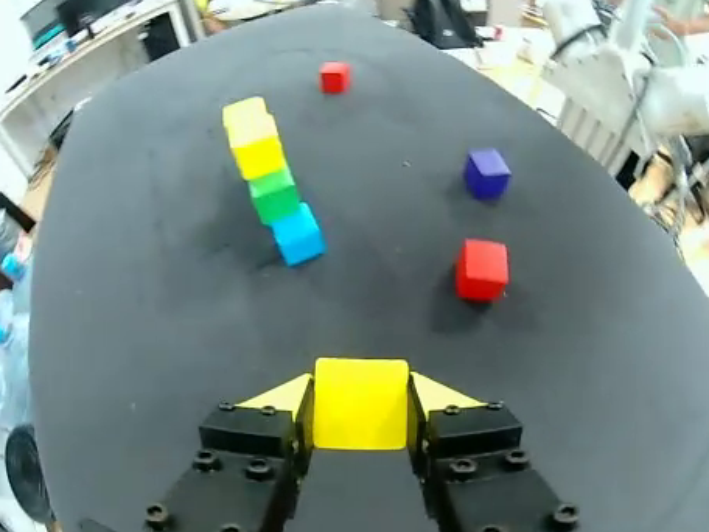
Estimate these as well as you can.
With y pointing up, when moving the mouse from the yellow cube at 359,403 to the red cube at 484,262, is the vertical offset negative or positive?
positive

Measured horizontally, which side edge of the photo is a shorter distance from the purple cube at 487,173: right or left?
right

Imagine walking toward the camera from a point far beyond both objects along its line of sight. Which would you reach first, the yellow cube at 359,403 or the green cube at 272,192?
the green cube

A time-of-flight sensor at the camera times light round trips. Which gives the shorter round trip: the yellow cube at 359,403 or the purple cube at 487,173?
the yellow cube

